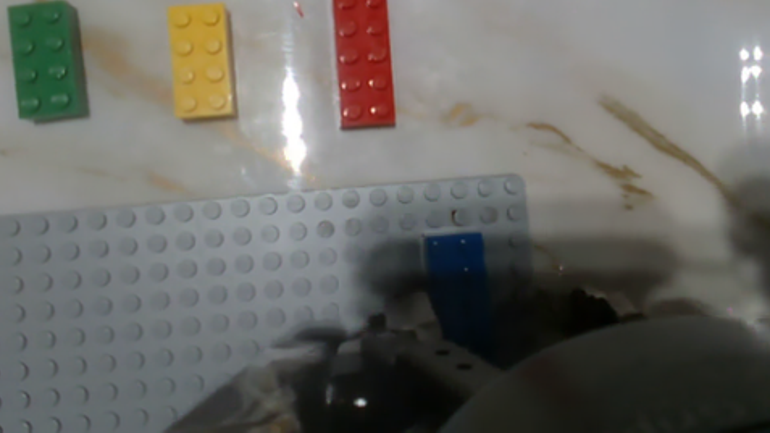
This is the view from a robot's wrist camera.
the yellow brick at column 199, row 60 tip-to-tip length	3.2 centimeters
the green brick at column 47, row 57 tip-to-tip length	3.4 centimeters
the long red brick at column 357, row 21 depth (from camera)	21.4 centimeters
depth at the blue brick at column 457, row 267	20.7 centimeters
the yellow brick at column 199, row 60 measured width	1.7 centimeters
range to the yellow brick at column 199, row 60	20.8 centimeters
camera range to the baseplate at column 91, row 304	20.8 centimeters
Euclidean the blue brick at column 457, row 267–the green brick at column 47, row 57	13.0 centimeters
